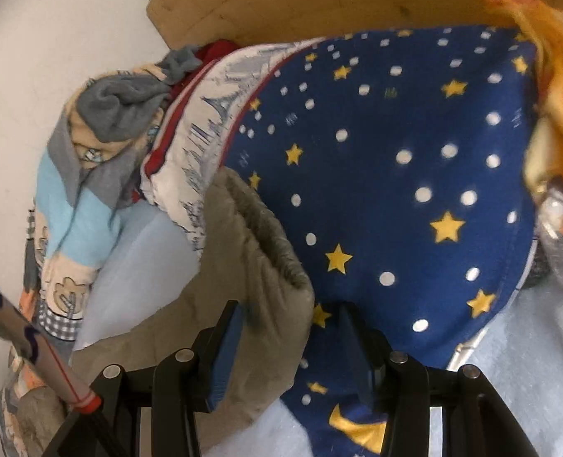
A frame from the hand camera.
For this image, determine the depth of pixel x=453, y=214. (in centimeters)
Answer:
~9.4 centimeters
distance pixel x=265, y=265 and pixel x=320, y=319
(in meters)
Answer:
~0.043 meters
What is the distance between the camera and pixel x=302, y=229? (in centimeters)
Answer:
~14.1 centimeters
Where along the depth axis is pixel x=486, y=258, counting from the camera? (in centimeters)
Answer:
~8.8 centimeters
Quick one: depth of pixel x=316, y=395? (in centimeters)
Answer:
~13.5 centimeters
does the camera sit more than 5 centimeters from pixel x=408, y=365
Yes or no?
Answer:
yes
